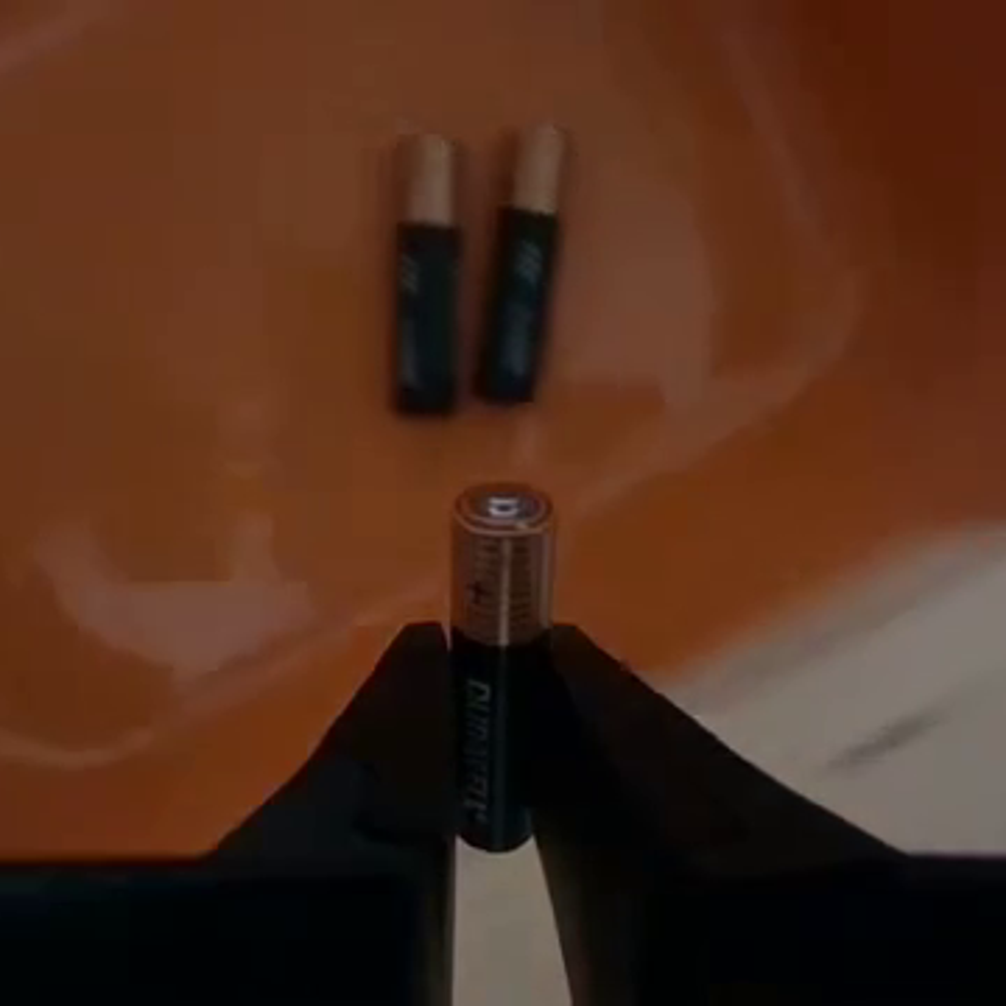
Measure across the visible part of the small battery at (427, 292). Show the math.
True span ≈ 4.4 cm
Edges: (424, 412), (432, 136)
Span in the image = √((432 - 424)² + (412 - 136)²) = 276 px
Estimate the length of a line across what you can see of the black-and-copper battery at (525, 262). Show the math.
True span ≈ 4.5 cm
Edges: (503, 404), (546, 128)
Span in the image = √((546 - 503)² + (404 - 128)²) = 279 px
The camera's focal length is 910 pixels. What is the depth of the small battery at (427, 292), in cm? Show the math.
Distance = focal length · true span / span in the image = 910 · 4.4 / 276 = 14.5 cm
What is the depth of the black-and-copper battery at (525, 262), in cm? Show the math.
Distance = focal length · true span / span in the image = 910 · 4.5 / 279 = 14.7 cm
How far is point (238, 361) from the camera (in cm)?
15.1
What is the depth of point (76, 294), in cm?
14.7
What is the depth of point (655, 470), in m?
0.158
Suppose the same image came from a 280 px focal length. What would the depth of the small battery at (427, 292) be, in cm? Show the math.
Distance = focal length · true span / span in the image = 280 · 4.4 / 276 = 4.5 cm
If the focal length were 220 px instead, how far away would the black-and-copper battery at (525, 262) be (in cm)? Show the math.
Distance = focal length · true span / span in the image = 220 · 4.5 / 279 = 3.5 cm
